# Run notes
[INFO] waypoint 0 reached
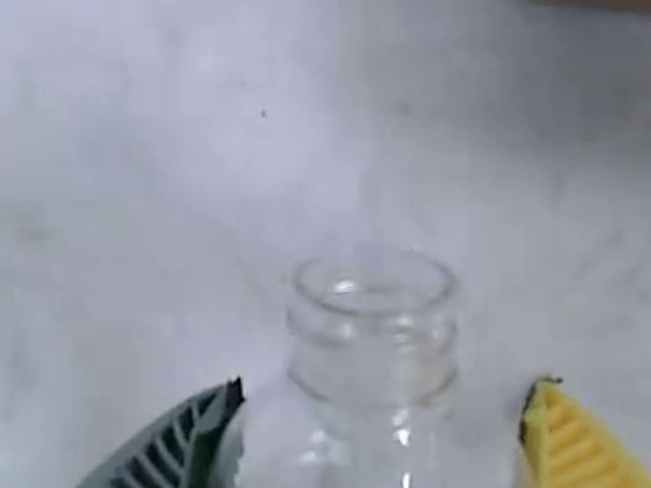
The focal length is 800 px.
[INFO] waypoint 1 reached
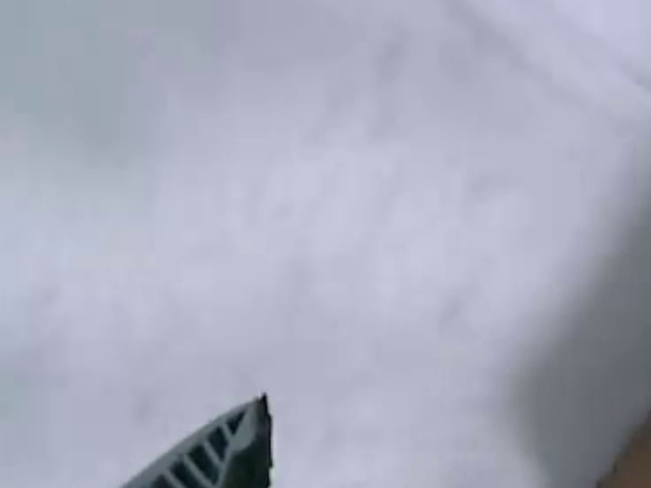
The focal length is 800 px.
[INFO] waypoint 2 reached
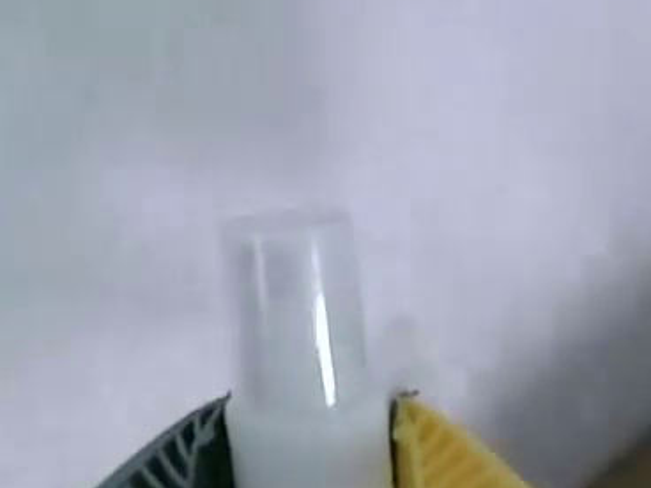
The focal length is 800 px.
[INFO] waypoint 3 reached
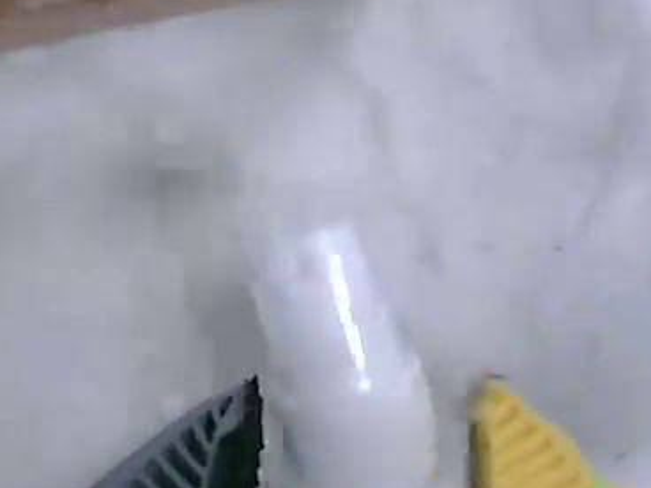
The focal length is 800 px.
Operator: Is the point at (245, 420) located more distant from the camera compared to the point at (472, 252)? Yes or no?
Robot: No.
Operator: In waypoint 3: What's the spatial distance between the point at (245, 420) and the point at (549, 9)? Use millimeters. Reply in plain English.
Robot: The actual distance between the point at (245, 420) and the point at (549, 9) is close to 85 mm.
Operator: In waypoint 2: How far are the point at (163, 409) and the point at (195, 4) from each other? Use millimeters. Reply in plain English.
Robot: As the crow flies, the point at (163, 409) to the point at (195, 4) is 83 mm.
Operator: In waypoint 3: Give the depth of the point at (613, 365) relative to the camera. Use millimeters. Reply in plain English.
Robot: The point at (613, 365) has a depth from the camera of 150 mm.
